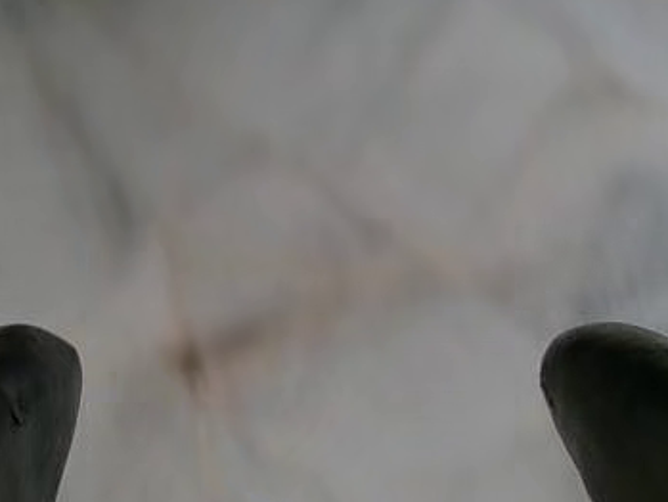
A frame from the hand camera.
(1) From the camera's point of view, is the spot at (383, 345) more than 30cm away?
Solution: Yes.
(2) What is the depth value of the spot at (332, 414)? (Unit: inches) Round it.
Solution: 27in.
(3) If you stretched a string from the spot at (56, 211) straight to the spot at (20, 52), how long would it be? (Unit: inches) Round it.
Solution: 8in.
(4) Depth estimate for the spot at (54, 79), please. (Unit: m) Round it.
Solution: 0.85m.
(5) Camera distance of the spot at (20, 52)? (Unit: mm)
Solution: 868mm.
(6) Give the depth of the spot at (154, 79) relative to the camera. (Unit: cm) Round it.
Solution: 84cm.
